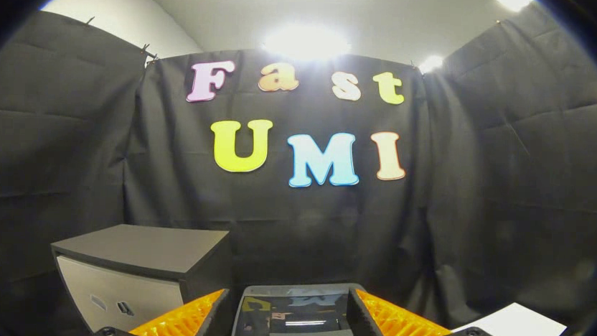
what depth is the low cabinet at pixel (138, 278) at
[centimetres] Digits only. 27.4
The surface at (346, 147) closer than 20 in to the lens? Nope.
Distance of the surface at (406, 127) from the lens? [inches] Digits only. 49.2
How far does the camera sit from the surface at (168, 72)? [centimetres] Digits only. 121.6
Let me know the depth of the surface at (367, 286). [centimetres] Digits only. 109.8
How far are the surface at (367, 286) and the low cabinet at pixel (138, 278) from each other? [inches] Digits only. 46.6
